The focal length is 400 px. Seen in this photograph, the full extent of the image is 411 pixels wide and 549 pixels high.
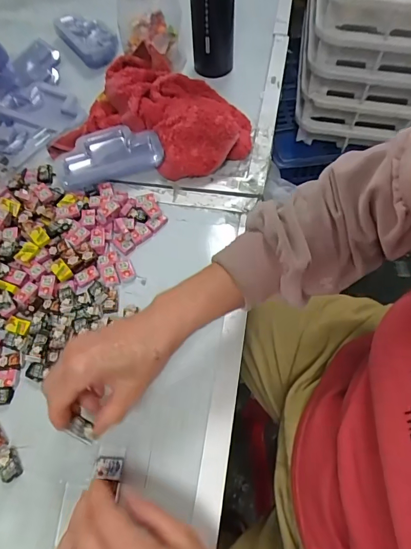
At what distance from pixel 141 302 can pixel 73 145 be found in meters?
0.255

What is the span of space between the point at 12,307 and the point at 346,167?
36.9 cm

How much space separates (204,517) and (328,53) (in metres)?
0.715

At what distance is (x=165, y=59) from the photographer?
23.53 inches

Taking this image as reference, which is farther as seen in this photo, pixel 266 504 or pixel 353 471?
pixel 266 504

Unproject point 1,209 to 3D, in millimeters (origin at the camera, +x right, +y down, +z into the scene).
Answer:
(-248, -79, 482)

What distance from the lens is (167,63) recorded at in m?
0.609

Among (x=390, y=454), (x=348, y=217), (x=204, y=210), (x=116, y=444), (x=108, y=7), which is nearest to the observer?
(x=390, y=454)

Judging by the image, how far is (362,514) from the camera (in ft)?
0.928

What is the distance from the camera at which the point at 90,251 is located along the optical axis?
46.6cm

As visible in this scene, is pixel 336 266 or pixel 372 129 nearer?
pixel 336 266

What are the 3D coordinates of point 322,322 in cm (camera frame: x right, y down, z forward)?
(14.4, 5.9, 48.7)

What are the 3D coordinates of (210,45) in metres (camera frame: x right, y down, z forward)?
(0.008, -0.339, 0.586)

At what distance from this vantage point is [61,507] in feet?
1.145

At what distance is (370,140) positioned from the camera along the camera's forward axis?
808mm

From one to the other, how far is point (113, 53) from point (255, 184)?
35.8 centimetres

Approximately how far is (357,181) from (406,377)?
0.519 feet

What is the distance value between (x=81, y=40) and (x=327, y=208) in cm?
55.8

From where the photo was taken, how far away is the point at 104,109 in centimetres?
55.7

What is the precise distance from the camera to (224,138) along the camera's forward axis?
1.662ft

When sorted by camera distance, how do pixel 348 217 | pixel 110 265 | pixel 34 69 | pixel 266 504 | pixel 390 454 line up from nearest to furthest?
pixel 390 454 → pixel 348 217 → pixel 110 265 → pixel 34 69 → pixel 266 504

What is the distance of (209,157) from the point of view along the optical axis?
51.0cm

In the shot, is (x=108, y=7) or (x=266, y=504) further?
(x=108, y=7)
